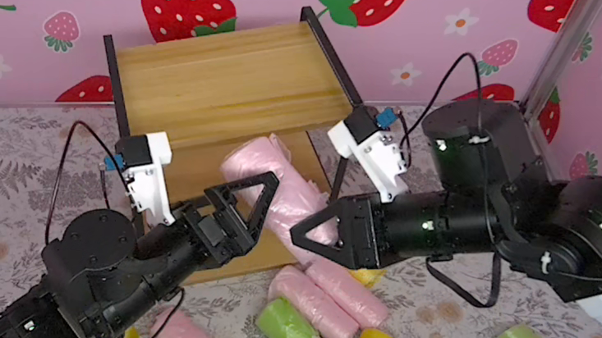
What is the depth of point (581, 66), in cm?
111.3
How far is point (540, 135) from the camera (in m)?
1.243
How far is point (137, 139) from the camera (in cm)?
57.0
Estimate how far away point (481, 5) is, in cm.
109.0
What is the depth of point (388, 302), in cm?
95.5
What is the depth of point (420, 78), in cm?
123.5
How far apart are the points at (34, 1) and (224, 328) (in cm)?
66.6
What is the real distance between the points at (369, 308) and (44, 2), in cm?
76.6
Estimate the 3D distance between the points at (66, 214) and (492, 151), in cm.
79.3
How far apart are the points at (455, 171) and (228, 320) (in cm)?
55.7
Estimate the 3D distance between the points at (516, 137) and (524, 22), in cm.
80.1
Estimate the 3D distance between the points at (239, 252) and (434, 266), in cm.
17.6
